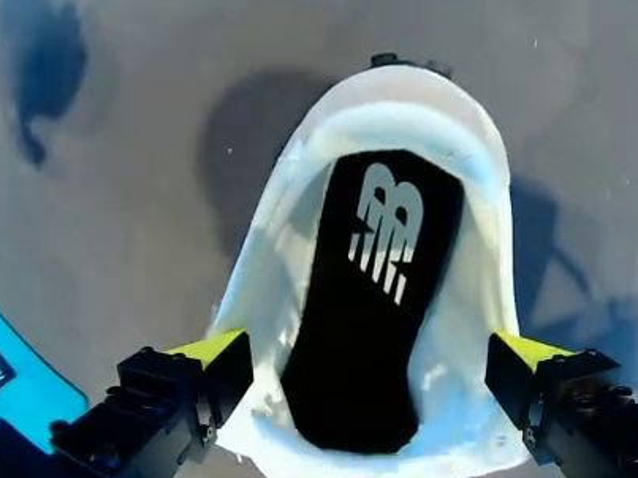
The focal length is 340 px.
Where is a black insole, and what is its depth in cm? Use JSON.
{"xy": [393, 204], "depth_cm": 14.3}
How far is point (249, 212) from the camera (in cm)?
18.6
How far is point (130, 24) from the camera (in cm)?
16.7
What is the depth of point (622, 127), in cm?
18.4
